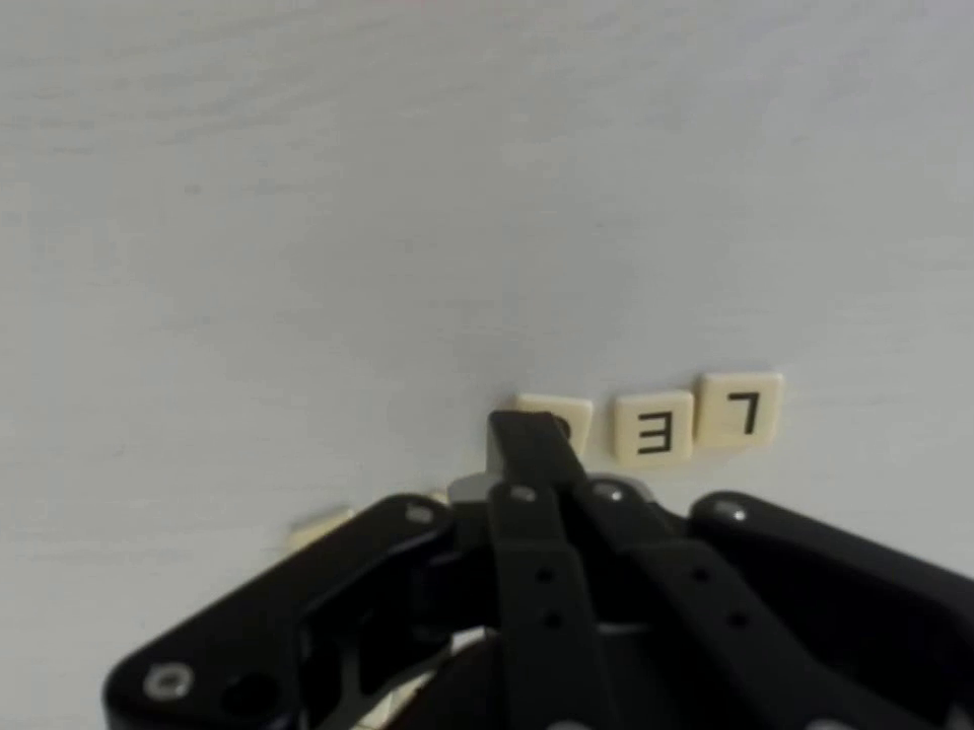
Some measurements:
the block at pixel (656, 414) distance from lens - 7.2 in
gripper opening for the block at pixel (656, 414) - 0.8 in
